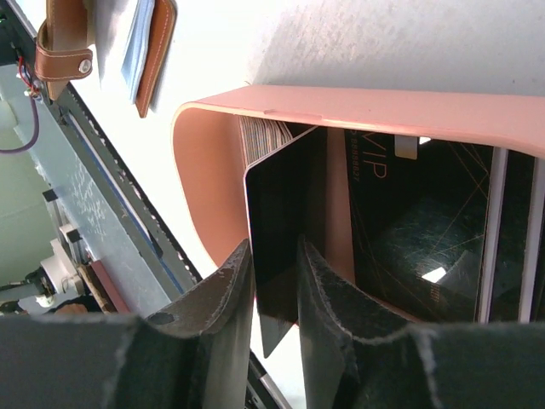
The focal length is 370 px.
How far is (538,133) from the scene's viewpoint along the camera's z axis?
0.236ft

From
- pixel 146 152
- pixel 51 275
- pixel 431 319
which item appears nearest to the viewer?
pixel 431 319

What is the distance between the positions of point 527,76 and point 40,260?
2242 mm

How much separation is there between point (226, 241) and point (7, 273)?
2.108m

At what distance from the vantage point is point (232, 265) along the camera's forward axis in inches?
4.33

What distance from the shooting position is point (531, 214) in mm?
105

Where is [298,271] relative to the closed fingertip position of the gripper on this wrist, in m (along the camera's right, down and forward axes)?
(0.009, 0.009, -0.004)

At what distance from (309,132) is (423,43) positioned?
0.048m

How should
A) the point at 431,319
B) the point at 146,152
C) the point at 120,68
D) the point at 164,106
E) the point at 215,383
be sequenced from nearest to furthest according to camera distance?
the point at 215,383 → the point at 431,319 → the point at 164,106 → the point at 120,68 → the point at 146,152

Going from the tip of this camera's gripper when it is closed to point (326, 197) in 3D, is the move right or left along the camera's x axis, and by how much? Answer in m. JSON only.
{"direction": "right", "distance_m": 0.022}

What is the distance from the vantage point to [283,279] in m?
0.144

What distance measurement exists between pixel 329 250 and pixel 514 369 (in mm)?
140

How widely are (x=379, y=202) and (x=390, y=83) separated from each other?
0.044 metres

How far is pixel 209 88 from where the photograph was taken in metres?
0.219

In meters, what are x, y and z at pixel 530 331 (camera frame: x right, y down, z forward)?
(0.023, 0.011, 0.032)

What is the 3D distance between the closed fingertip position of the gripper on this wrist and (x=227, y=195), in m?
0.073

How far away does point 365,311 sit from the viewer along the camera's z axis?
0.077 metres

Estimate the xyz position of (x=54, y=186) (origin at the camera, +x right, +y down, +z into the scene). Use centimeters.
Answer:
(-49.9, -4.2, 84.6)

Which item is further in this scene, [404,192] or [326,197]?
[326,197]

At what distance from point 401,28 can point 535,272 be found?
89 mm

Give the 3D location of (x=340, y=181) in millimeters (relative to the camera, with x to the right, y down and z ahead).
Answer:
(29, -10, 155)

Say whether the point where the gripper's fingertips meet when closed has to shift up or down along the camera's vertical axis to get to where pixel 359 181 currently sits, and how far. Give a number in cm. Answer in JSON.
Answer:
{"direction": "up", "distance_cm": 2.6}

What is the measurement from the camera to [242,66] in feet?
0.618

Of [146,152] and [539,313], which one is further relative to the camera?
[146,152]

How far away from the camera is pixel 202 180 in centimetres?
20.3

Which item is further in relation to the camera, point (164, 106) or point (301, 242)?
point (164, 106)

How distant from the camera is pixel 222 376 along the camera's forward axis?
0.229ft
